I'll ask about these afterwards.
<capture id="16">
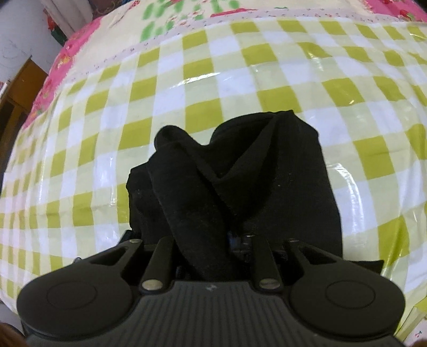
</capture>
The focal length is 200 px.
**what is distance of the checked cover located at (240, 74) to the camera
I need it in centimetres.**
It's about 28.5 cm away.

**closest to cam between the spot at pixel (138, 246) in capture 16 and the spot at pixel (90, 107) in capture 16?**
The spot at pixel (138, 246) in capture 16 sits closer.

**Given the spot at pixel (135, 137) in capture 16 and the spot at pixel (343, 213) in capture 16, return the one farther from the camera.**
That would be the spot at pixel (135, 137) in capture 16.

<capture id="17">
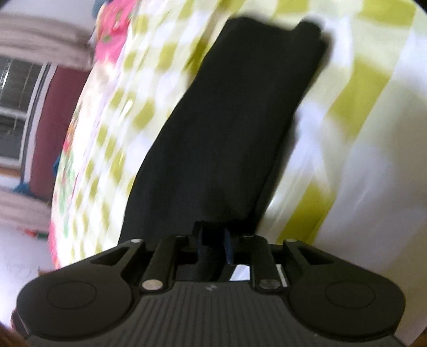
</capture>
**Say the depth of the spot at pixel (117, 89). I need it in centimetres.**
42.0 cm.

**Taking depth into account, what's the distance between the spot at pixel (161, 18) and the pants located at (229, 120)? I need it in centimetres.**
Approximately 32.5 cm.

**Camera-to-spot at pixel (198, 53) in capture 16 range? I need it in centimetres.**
Approximately 32.8 cm.

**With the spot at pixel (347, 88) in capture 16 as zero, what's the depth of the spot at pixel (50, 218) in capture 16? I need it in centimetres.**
It's 7.3 cm farther away.

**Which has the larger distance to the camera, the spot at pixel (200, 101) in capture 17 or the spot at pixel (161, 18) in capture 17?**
It's the spot at pixel (161, 18) in capture 17.

